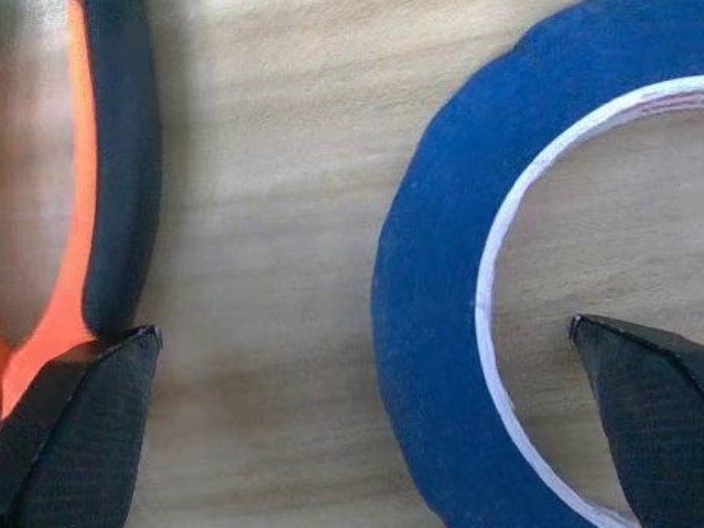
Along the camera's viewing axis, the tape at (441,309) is 101 millimeters out.
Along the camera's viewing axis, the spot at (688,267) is 108 millimeters out.
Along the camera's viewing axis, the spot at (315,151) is 112 millimeters out.
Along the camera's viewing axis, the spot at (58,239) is 114 millimeters out.
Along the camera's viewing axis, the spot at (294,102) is 113 millimeters out.
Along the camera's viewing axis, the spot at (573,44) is 104 millimeters out.
